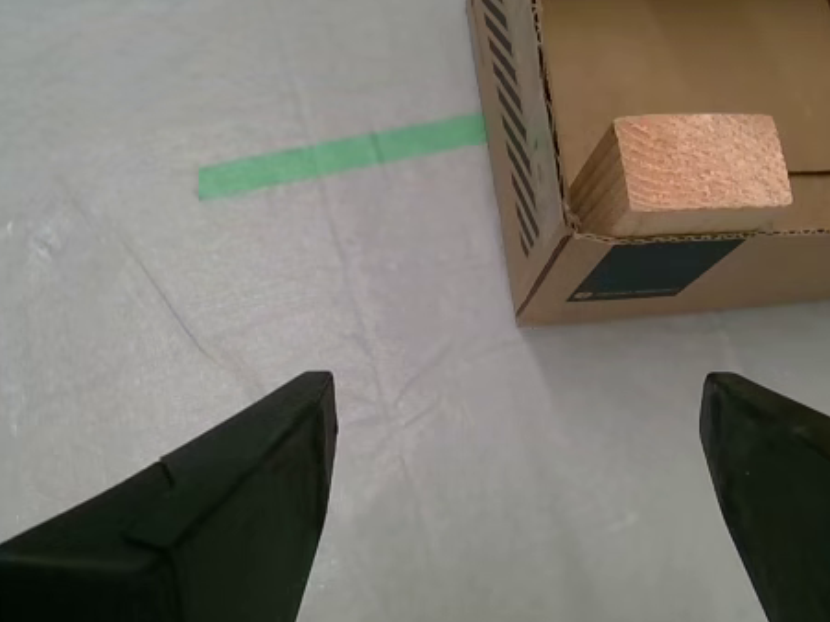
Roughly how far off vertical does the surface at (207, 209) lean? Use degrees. 90
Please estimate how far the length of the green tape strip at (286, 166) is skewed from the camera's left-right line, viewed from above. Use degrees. 16
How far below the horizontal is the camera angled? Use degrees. 70
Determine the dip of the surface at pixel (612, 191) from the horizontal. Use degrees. 88
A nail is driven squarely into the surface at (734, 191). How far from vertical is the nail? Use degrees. 6
